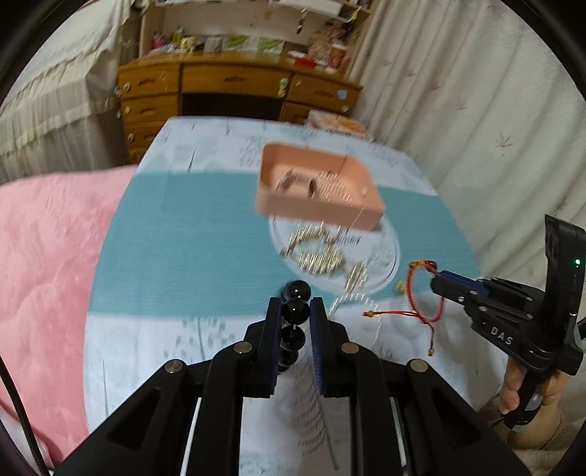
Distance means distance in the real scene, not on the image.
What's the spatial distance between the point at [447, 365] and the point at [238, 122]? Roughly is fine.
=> 61 cm
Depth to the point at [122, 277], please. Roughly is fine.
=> 20 cm
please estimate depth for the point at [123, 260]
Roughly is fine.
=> 21 cm
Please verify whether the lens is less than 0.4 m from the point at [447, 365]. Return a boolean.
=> true
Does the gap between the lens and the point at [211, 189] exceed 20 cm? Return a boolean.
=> true
